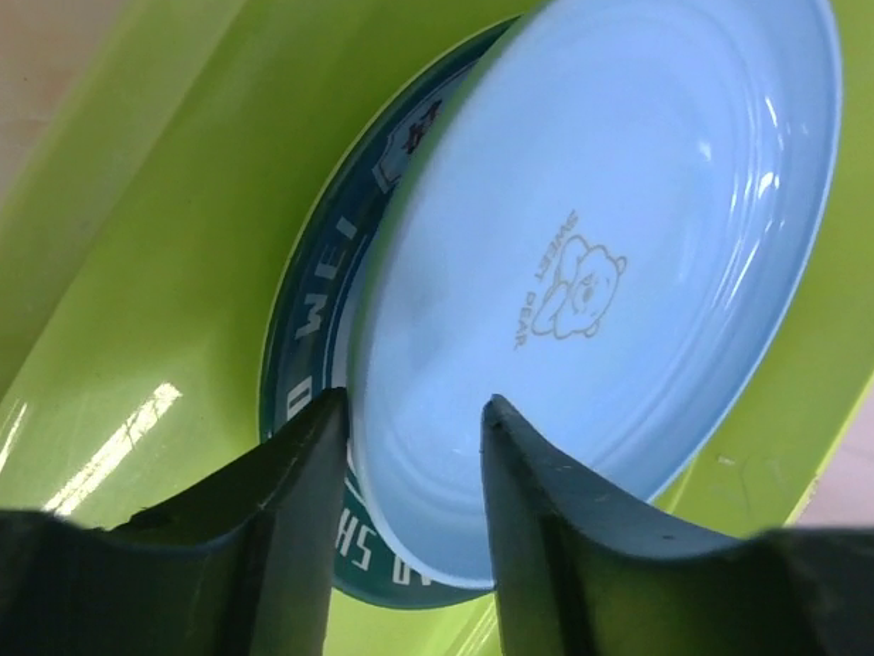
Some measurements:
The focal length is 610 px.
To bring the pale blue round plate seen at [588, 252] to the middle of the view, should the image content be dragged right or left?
left
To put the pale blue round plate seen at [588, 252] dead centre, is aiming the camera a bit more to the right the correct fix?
yes
